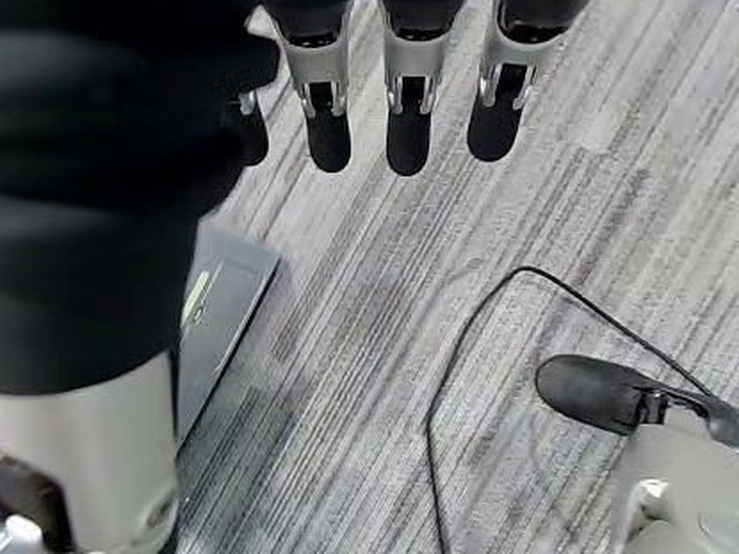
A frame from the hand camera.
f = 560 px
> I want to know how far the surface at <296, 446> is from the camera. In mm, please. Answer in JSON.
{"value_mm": 650}
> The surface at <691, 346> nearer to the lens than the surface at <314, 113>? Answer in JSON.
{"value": false}
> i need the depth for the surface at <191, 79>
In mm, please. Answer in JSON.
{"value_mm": 47}
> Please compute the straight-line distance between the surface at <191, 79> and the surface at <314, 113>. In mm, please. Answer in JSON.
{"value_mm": 127}
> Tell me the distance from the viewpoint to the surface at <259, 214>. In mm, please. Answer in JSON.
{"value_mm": 715}
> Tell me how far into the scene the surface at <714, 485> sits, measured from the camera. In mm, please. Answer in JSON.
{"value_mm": 309}
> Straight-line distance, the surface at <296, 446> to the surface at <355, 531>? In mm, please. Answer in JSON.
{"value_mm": 115}
